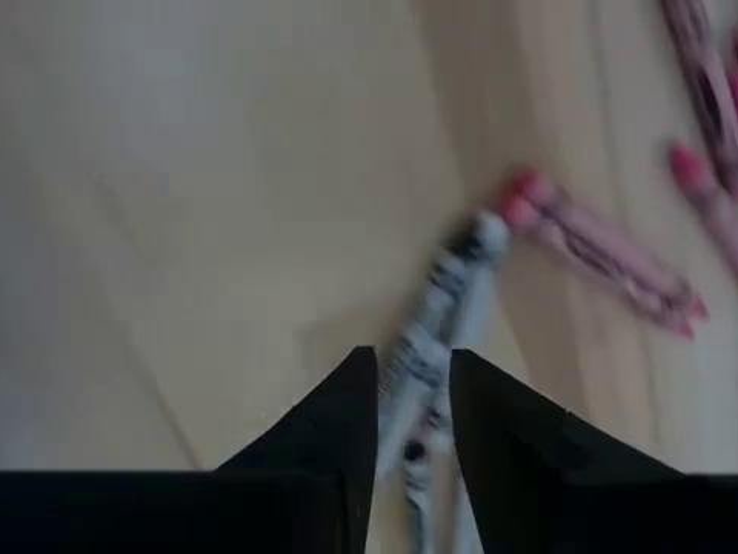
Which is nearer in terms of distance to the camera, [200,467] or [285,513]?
[285,513]

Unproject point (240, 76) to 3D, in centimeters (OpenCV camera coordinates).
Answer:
(-3.4, -5.4, 13.3)

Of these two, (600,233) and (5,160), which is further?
(600,233)

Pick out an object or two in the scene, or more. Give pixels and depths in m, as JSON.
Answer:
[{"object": "silvery-grey crayons", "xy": [435, 314], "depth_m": 0.160}]

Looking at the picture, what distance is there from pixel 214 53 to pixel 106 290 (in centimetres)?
7.3

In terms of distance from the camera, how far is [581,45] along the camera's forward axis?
146 mm

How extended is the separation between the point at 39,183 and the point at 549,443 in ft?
0.46

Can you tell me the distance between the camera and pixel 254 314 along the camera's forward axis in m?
0.15

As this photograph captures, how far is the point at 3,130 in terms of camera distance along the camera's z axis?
12.8cm

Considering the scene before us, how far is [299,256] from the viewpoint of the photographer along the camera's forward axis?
152 mm

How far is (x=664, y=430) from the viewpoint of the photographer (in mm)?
199

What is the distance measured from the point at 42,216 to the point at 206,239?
44 millimetres

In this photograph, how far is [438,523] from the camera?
0.640 feet

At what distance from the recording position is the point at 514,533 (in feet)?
0.23

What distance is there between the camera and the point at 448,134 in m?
0.15

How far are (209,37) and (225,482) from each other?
4.93 inches

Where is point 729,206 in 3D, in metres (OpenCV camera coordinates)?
(0.121, -0.023, 0.167)
